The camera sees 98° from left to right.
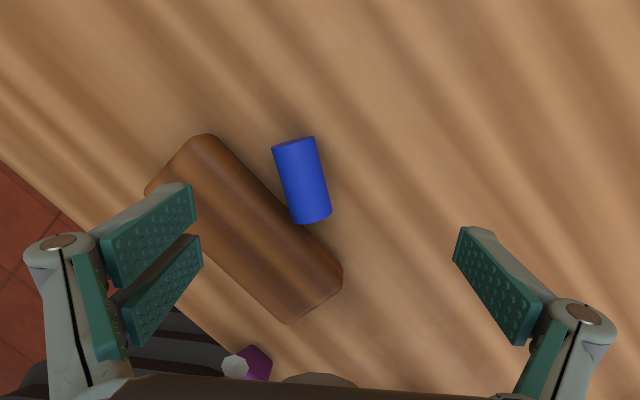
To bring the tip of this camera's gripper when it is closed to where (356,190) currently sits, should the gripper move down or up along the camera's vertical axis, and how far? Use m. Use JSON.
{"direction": "up", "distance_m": 0.023}

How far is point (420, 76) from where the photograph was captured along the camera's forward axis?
0.167 metres

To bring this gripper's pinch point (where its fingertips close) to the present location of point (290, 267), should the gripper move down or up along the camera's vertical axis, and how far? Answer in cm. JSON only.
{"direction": "down", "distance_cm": 2.8}

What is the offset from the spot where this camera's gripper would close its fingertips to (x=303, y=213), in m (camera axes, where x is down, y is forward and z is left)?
(-0.008, 0.042, 0.013)

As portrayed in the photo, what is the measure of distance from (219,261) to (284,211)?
55 mm

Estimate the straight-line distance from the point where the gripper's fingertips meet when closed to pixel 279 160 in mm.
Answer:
59

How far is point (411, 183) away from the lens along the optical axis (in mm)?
189

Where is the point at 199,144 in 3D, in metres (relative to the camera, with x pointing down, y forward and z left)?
(-0.033, 0.165, 0.071)

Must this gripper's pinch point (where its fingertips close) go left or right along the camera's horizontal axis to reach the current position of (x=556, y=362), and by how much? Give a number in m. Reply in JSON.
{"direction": "right", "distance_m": 0.053}

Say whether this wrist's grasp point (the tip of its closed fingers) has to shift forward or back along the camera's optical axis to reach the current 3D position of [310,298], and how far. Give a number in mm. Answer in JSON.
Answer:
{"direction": "forward", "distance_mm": 60}

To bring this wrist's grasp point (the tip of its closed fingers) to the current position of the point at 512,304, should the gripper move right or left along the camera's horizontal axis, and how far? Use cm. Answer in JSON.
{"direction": "right", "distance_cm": 6.0}

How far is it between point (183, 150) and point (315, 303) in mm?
130

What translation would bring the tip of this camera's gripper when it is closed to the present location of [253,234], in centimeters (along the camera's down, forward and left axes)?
(0.6, 4.8, 4.5)

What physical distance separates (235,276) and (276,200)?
0.059 metres

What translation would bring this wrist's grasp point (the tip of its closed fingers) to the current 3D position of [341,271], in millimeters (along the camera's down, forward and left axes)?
(35, 69, -13)

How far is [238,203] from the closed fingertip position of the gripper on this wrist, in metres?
0.069

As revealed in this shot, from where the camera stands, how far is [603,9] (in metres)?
0.148

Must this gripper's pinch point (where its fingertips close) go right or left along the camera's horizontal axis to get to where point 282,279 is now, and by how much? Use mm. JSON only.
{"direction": "left", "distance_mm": 28}

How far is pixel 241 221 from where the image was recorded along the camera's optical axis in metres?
0.177

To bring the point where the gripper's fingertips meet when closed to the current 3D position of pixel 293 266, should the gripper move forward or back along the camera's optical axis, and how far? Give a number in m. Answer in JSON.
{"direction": "forward", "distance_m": 0.053}
